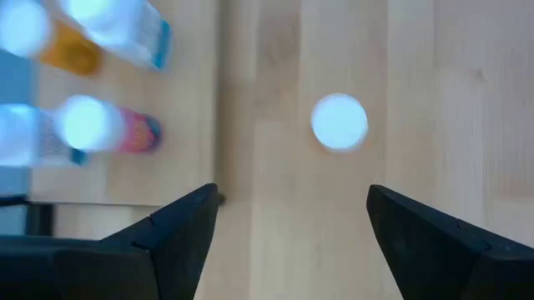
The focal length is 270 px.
**From the camera's view, to catch the white cap at (338, 115) before it topples sideways into the white bottle at (32, 147), put the support on its left or right side?**
left

**Pushing it away from the image centre, which direction does the white bottle at (32, 147) go: right or left?**
left

